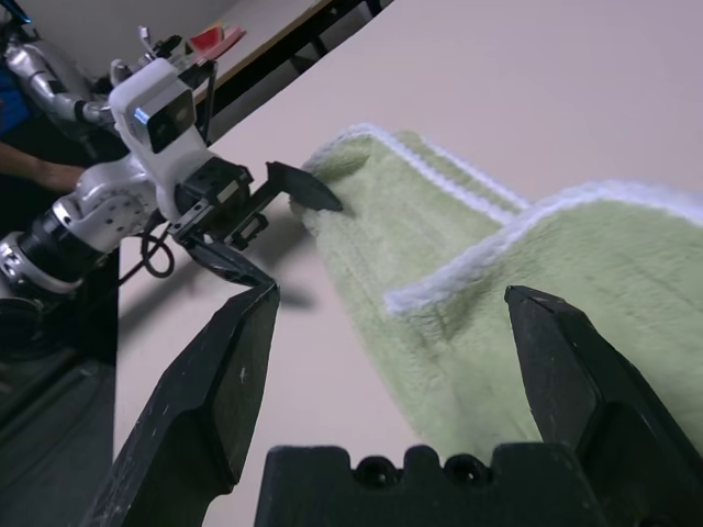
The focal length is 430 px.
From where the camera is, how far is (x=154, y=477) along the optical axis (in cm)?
6.4

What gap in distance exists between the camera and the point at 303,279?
0.323 metres

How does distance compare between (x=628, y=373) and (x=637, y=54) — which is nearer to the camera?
(x=628, y=373)

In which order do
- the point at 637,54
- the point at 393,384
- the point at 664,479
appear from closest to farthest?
the point at 664,479 → the point at 393,384 → the point at 637,54

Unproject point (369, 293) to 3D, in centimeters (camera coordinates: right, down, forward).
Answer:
(1.5, 1.8, 26.4)

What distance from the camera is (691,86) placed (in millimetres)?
261

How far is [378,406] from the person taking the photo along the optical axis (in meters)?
0.217

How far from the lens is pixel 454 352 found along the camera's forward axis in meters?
0.206

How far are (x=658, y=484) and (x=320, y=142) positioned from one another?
460 millimetres

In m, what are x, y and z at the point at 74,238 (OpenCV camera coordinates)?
(-0.209, -0.019, 0.332)

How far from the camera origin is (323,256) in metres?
0.324

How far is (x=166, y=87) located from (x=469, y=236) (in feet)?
0.668

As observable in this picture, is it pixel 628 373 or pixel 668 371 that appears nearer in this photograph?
pixel 628 373

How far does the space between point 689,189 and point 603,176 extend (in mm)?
42

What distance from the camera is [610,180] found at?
9.51 inches

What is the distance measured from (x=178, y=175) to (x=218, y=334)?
9.58 inches

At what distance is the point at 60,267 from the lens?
1.108 ft

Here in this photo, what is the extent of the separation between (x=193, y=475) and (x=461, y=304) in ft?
0.515

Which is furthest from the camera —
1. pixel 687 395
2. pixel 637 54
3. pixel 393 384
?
pixel 637 54

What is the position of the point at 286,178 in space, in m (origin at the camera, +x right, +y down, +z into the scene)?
(-0.045, -0.066, 0.334)

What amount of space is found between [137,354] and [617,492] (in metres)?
0.368

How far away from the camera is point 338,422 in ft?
0.734

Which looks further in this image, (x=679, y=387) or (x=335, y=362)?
(x=335, y=362)
